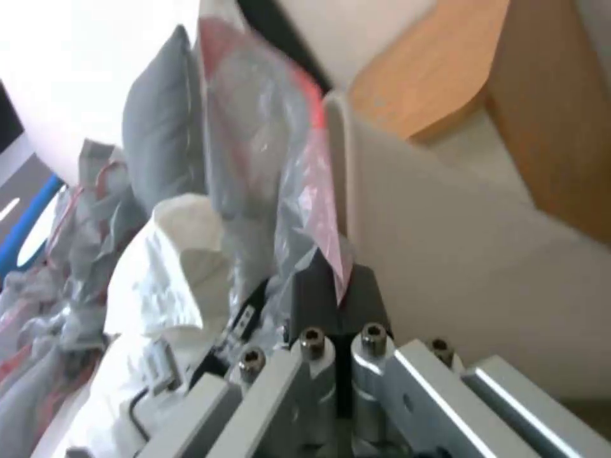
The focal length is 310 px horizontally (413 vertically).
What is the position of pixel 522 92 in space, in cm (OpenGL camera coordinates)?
(24.9, 12.0, -35.1)

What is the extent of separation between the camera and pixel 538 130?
363 mm

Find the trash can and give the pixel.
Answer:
(433, 222)

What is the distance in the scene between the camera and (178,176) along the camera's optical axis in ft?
2.30

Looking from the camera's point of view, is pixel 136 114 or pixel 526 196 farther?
pixel 136 114

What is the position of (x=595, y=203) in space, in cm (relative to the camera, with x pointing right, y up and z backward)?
(42.1, 3.1, -44.5)

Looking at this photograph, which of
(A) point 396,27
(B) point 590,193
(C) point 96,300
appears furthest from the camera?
(C) point 96,300

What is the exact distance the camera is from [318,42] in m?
0.79

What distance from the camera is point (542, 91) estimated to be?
15.08 inches

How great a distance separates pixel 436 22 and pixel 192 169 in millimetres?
538

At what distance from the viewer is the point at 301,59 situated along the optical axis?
806 mm

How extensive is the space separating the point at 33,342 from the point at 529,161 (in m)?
0.94

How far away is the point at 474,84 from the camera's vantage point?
32.0cm

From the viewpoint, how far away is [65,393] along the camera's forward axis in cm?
66.4

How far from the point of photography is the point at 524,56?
1.193 ft

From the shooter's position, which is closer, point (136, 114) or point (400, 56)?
point (400, 56)

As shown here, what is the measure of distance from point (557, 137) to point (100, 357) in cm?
90.9

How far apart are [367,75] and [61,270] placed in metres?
0.93
